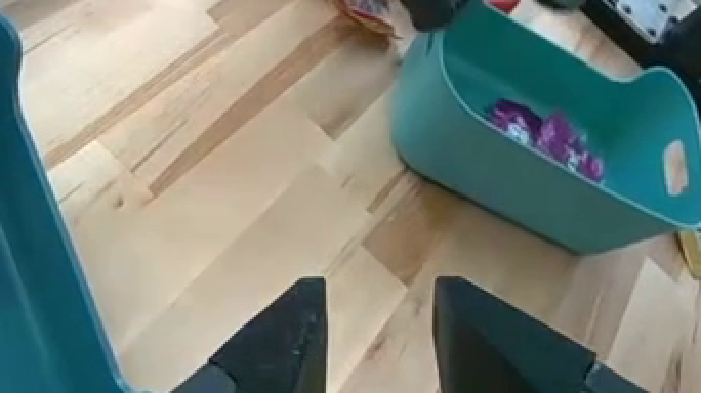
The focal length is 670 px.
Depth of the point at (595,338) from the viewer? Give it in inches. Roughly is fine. 17 in
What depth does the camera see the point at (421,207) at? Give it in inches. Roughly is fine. 17 in
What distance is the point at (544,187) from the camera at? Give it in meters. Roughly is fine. 0.40 m
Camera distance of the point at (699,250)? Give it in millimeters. 525 mm
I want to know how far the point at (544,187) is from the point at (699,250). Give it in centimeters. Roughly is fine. 21 cm
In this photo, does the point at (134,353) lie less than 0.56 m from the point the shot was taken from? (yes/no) yes
